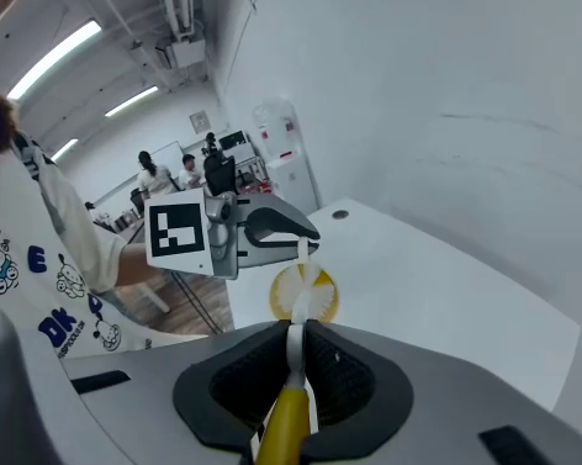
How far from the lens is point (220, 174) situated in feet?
6.353

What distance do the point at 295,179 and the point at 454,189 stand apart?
1.210 m

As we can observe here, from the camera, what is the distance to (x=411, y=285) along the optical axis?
15.25 inches

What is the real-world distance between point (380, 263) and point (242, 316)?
1.301 ft

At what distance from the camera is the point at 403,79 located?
0.471 metres

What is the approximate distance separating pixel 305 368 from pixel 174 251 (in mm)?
154

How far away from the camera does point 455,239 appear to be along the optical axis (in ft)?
1.946

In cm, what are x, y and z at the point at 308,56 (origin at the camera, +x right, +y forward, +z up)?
(9.2, 79.6, 97.7)

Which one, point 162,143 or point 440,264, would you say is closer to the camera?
point 440,264

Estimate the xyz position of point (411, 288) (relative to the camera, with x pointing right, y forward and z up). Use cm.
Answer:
(28.1, 38.2, -13.2)

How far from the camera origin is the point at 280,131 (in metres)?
1.358

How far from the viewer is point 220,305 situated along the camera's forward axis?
161.2 cm

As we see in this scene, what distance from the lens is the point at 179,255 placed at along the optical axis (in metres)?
0.167

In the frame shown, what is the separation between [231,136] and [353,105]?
2769 mm

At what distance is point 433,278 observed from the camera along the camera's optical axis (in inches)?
14.79

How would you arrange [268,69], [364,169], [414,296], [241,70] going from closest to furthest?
[414,296] → [364,169] → [268,69] → [241,70]

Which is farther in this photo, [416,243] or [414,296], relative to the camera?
[416,243]
